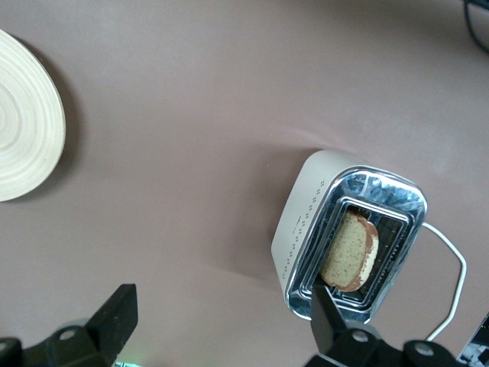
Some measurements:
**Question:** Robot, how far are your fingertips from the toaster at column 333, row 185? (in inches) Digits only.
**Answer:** 10.7

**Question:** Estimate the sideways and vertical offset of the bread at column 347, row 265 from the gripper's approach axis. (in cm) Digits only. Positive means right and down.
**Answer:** [+14.9, +7.7]

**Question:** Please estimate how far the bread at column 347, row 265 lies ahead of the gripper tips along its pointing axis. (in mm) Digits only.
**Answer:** 226

